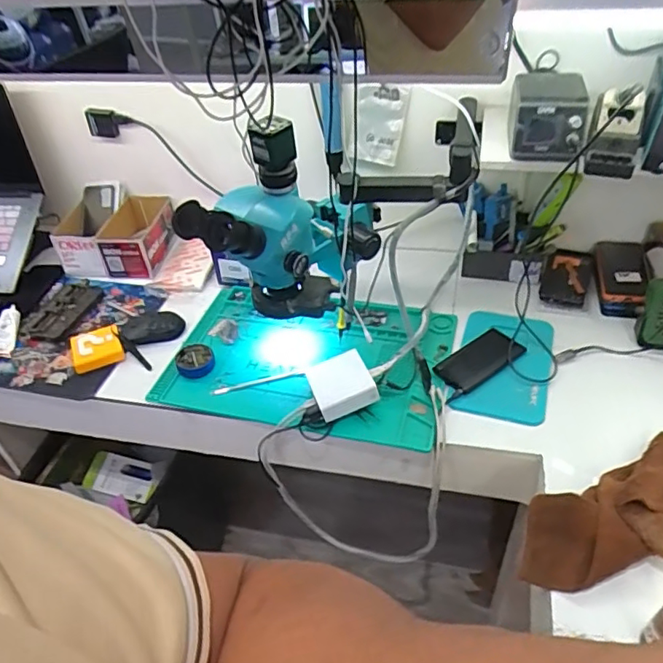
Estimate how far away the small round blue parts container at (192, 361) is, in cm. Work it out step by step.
Edges: (174, 361), (215, 361)
True size across the line of sight ≈ 6.6 cm
Size in pixels = 215 - 174 = 41 px
Focal length ≈ 560 px
Depth = focal length × true size / size in pixels = 560 × 6.6 / 41 = 90.1 cm
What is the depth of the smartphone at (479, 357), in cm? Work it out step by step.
Edges: (445, 384), (511, 339)
True size across the line of sight ≈ 12.6 cm
Size in pixels = √((511 - 445)² + (384 - 339)²) = 80 px
Depth = focal length × true size / size in pixels = 560 × 12.6 / 80 = 88.2 cm
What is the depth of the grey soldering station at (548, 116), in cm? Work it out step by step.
Edges: (548, 71), (548, 161)
True size across the line of sight ≈ 12.7 cm
Size in pixels = 161 - 71 = 90 px
Depth = focal length × true size / size in pixels = 560 × 12.7 / 90 = 79.0 cm
